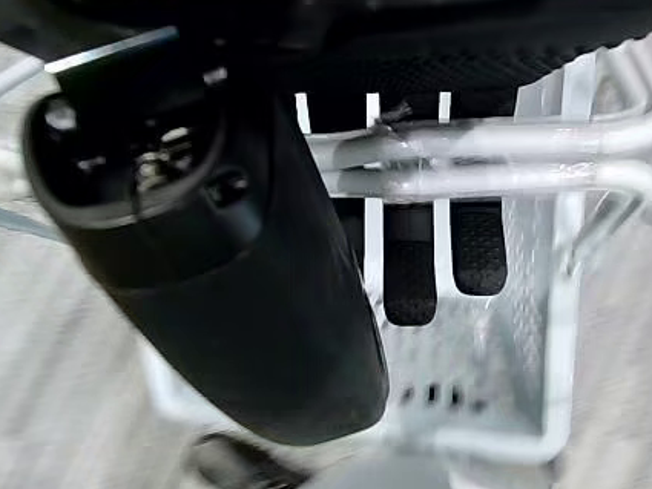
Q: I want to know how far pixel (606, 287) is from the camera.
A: 59.2 centimetres
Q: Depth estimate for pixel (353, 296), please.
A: 6.6 centimetres
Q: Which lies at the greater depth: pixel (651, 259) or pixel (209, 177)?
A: Pixel (651, 259)
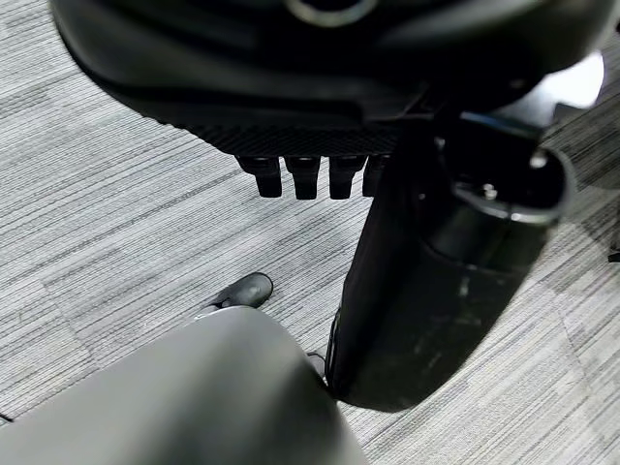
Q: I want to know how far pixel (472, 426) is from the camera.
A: 71.8 centimetres
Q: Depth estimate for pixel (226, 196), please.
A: 60.3 centimetres
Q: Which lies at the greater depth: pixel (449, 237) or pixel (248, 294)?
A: Pixel (248, 294)
